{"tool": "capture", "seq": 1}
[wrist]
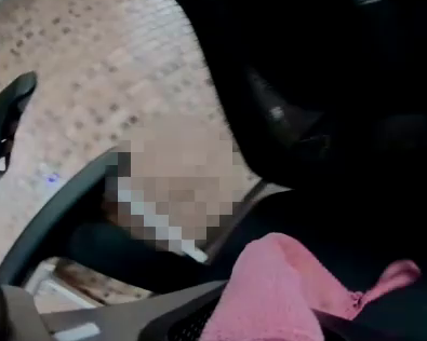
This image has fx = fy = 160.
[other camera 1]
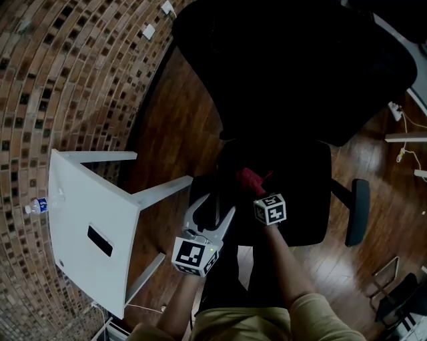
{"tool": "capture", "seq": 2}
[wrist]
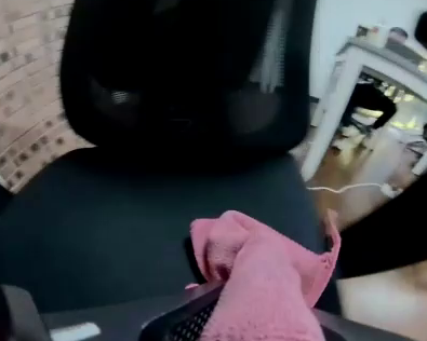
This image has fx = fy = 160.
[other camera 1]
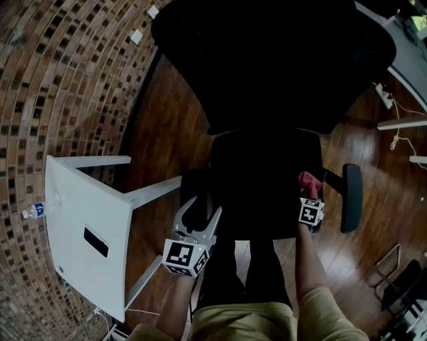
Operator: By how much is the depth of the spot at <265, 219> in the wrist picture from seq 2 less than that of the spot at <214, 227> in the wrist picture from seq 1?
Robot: 35.7 inches.
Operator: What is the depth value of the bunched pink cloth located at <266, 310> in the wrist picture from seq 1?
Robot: Approximately 1.9 inches.
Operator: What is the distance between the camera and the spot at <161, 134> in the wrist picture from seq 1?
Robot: Approximately 36.1 inches.
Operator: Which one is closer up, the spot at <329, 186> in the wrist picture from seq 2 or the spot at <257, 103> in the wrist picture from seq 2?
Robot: The spot at <257, 103> in the wrist picture from seq 2.
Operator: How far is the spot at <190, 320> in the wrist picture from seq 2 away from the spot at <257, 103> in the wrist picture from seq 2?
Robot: Approximately 9.6 inches.
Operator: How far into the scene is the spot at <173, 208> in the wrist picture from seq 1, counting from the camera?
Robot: Approximately 38.0 inches.
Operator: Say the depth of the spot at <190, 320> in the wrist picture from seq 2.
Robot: Approximately 2.2 inches.
